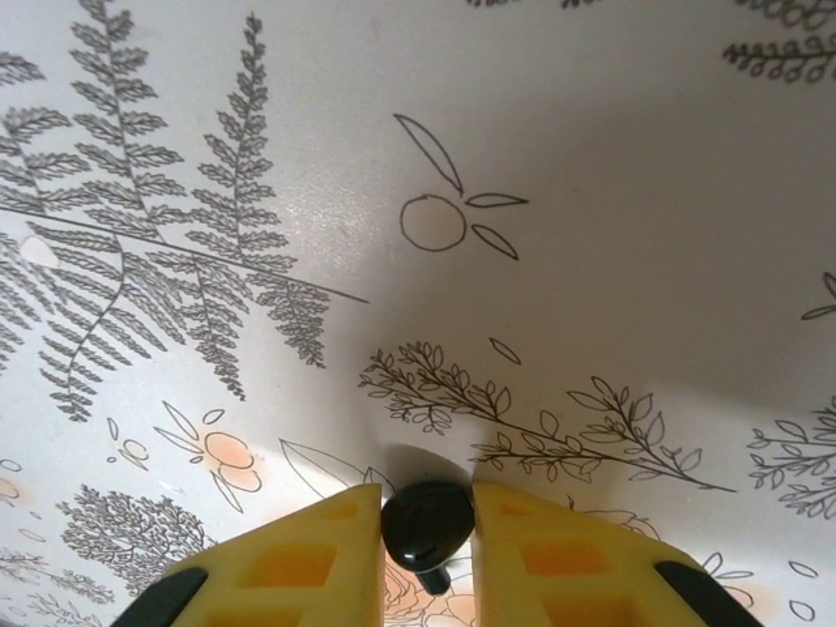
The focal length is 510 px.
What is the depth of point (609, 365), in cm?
7.1
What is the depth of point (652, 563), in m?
0.06
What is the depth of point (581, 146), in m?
0.06
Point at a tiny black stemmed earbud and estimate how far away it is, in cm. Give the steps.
Pixel: (427, 521)
Endpoints: (407, 570), (442, 483)
Span in pixels = sqrt((442 - 407)^2 + (570 - 483)^2) = 94 px
Actual span ≈ 1.6 cm
Distance from the camera = focal length * actual span / span in pixels = 510 * 1.6 / 94 = 8.7 cm
